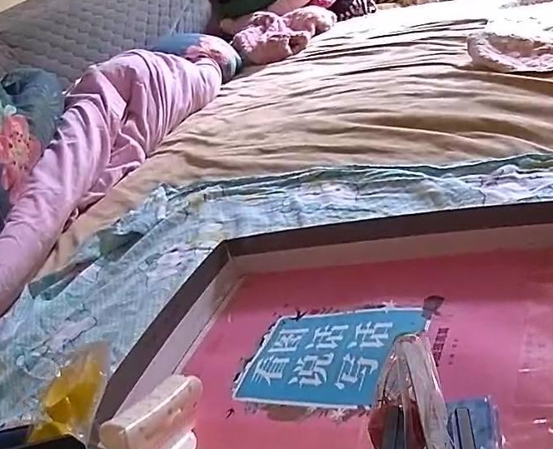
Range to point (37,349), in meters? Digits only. 0.537
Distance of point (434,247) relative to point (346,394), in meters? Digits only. 0.139
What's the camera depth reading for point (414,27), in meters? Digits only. 1.256
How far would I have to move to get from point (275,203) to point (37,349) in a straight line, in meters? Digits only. 0.326
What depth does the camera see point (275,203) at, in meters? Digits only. 0.587
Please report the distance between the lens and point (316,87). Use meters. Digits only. 1.031
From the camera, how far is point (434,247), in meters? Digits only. 0.367
